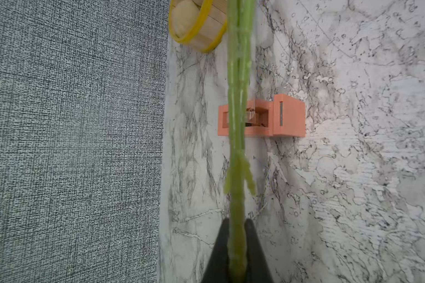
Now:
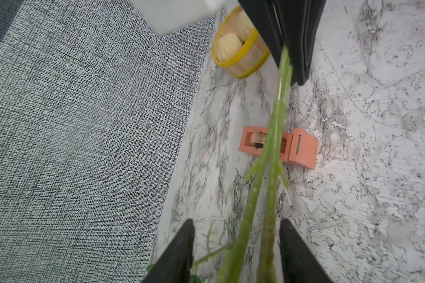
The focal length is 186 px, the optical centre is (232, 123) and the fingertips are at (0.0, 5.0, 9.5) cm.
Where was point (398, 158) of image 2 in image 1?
[400, 102]
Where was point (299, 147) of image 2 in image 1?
[283, 116]
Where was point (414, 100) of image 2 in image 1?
[411, 25]
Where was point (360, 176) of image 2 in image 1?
[358, 133]
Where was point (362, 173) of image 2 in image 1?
[360, 129]
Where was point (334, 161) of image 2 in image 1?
[326, 122]
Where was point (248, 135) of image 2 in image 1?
[224, 115]
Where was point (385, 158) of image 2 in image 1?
[385, 105]
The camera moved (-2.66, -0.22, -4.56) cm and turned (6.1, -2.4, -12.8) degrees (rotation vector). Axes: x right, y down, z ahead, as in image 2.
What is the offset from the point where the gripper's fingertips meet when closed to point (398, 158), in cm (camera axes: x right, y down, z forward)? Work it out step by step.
In image 1: (400, 102)
Lens distortion: small
Corrected for the turn = (400, 102) rotated by (-6.1, 2.4, 12.8) degrees = (414, 162)
Disparity in x = 414 - 398 = 16 px
Pixels from centre = 414 - 232 = 182 px
Depth = (focal length · move right - pixels from centre · move ahead) / disparity = (186 · (-2.66) - 182 · (-4.56)) / 16 = (-494.76 - (-829.92)) / 16 = 335.16 / 16 = 20.9 cm
Right of the camera ≈ 18.7 cm
Down from the camera ≈ 3.6 cm
Offset = (right, down, depth) - fingertips = (18.7, 3.6, 20.9) - (0.0, 5.0, 9.5) = (18.7, -1.4, 11.4) cm
Between the fingers? no
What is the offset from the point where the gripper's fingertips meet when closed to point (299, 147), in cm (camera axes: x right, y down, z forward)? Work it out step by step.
In image 1: (283, 116)
Lens distortion: small
Corrected for the turn = (283, 116) rotated by (-6.1, 2.4, 12.8) degrees = (290, 148)
Disparity in x = 290 - 299 = -9 px, too small to triangulate
Depth by eye ≈ 24.4 cm
Right of the camera ≈ 8.8 cm
Down from the camera ≈ 2.9 cm
Offset = (right, down, depth) - fingertips = (8.8, 2.9, 24.4) - (0.0, 5.0, 9.5) = (8.8, -2.1, 14.9) cm
Between the fingers? no
